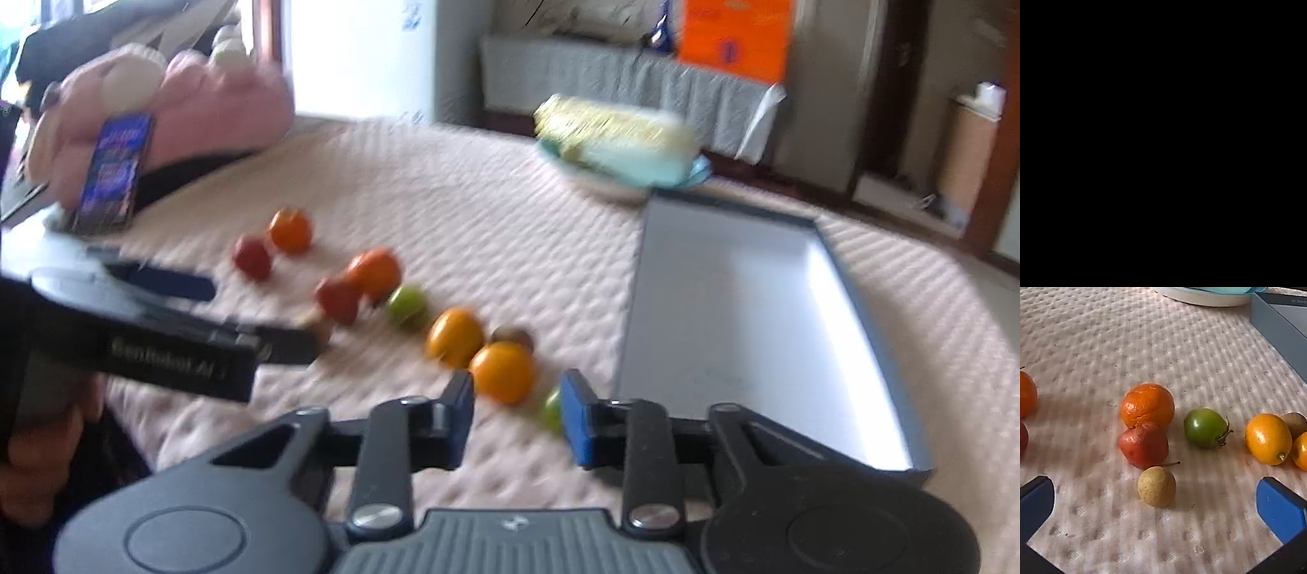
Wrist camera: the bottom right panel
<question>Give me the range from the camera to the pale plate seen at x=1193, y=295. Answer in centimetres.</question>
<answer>approx. 44.8 cm</answer>
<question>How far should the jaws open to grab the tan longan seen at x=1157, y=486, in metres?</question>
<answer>approx. 0.023 m</answer>
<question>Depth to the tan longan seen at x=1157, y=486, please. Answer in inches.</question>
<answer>approx. 7.7 in</answer>
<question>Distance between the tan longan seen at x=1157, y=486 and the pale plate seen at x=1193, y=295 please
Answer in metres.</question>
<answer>approx. 0.321 m</answer>
